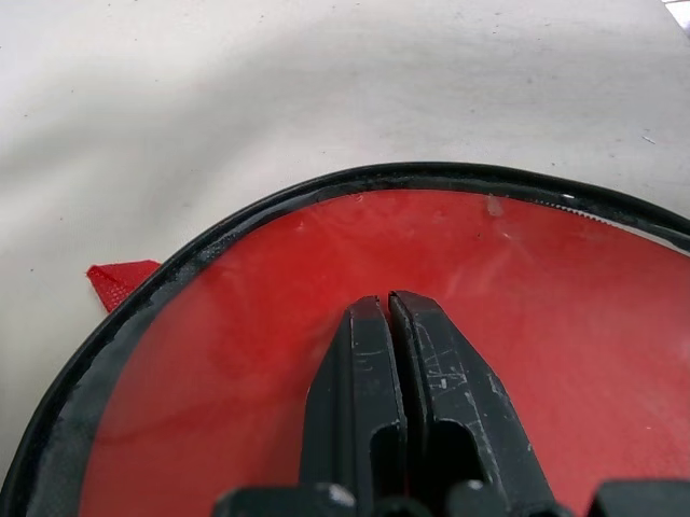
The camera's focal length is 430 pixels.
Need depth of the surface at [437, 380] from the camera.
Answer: 6.6 cm
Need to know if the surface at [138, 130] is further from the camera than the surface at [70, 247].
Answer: Yes
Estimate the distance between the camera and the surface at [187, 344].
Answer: 10.8 cm
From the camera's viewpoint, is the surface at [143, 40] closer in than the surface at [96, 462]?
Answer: No
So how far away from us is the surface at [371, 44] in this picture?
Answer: 20.2 cm
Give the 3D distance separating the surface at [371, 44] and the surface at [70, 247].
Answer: 15.6 cm
